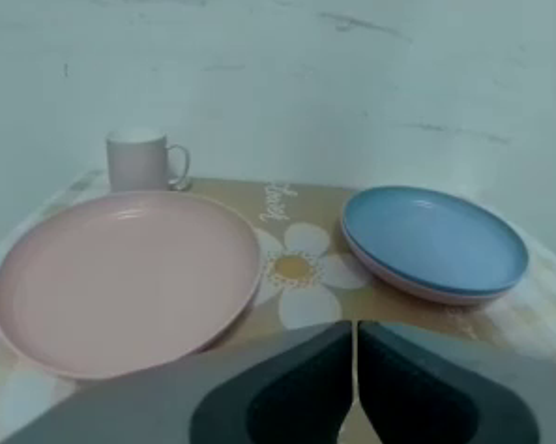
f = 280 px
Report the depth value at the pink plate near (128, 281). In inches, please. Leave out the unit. 10.8
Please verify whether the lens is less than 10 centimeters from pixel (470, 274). Nope
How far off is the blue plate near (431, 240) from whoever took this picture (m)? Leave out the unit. 0.361
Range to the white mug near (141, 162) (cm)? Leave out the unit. 36.1
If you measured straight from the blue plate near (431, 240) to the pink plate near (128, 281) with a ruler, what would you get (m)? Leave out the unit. 0.373
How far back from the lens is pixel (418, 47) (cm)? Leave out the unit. 38.2
